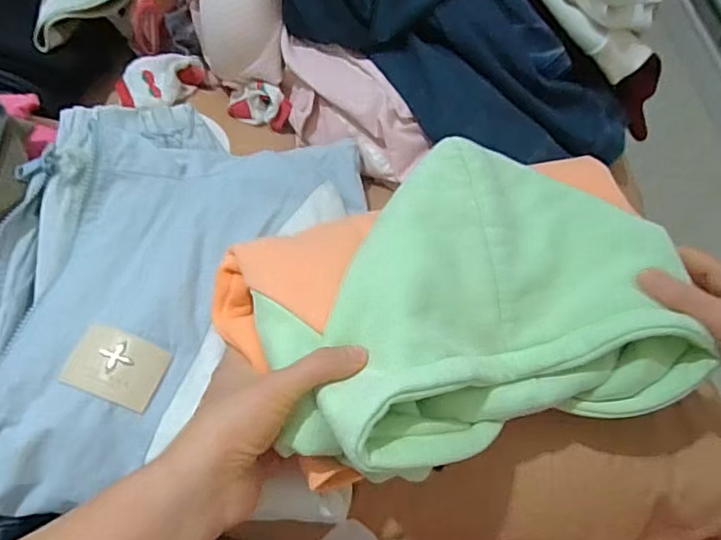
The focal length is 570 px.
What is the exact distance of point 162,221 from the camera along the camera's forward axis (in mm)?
440

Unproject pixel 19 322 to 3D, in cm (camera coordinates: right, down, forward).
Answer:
(-24.1, 3.8, 41.2)

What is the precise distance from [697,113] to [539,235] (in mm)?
1265

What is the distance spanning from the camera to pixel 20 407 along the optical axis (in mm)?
372

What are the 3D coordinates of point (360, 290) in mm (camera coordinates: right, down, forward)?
(0, 13, 356)

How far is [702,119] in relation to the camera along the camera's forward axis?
136.3 cm

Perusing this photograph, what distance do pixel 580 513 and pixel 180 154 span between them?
424mm

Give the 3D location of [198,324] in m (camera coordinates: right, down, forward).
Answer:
(-0.116, 0.039, 0.411)

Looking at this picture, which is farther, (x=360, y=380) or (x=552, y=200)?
(x=552, y=200)

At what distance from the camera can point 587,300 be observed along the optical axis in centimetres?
36.8

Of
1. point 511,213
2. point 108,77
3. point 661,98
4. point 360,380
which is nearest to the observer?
point 360,380

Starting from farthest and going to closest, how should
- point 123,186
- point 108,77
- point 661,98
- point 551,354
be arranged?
point 661,98
point 108,77
point 123,186
point 551,354

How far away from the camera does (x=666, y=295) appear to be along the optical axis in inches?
14.12

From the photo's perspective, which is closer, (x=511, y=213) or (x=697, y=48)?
(x=511, y=213)

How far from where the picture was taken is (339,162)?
49.9cm

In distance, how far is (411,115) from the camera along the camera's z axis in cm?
50.2

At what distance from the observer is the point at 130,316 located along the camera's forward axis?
0.403 meters

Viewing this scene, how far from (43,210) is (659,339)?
1.505 feet

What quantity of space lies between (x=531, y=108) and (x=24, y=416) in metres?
0.467

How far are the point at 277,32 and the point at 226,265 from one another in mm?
263

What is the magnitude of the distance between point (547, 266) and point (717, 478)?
0.700ft

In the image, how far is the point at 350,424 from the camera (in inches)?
11.64

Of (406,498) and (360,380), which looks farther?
(406,498)
